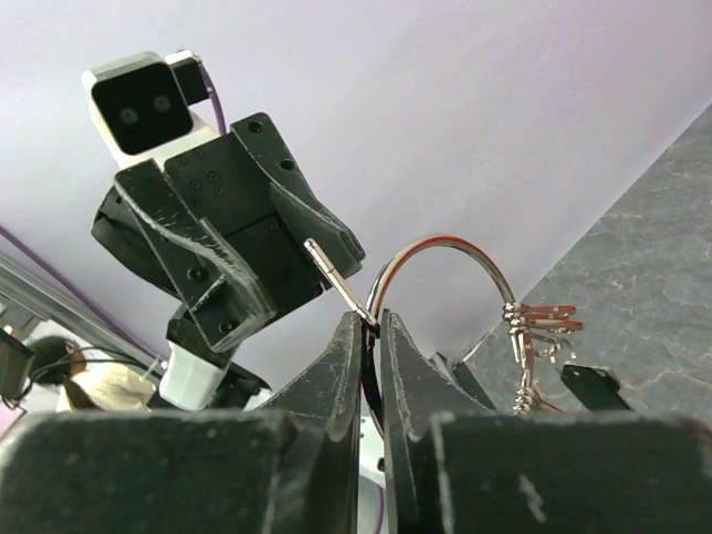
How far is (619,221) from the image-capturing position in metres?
0.674

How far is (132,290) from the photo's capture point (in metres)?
0.729

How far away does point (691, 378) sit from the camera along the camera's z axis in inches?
17.53

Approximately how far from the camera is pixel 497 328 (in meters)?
0.739

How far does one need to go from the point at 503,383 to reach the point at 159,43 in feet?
2.111

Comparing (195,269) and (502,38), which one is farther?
(502,38)

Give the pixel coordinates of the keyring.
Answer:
[539, 319]

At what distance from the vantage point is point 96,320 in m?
0.722

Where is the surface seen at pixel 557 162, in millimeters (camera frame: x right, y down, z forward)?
(322, -165, 745)

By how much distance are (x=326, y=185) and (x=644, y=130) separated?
1.701 ft

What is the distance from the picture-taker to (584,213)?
748mm

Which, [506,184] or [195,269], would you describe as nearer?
[195,269]

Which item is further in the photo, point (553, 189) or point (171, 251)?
point (553, 189)

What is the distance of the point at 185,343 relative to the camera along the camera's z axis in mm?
391

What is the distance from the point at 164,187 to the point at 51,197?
1.824ft

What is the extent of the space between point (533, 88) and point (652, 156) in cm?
22.5

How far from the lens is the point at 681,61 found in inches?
28.35

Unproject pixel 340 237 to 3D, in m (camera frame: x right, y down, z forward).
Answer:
(-0.006, -0.012, 0.192)
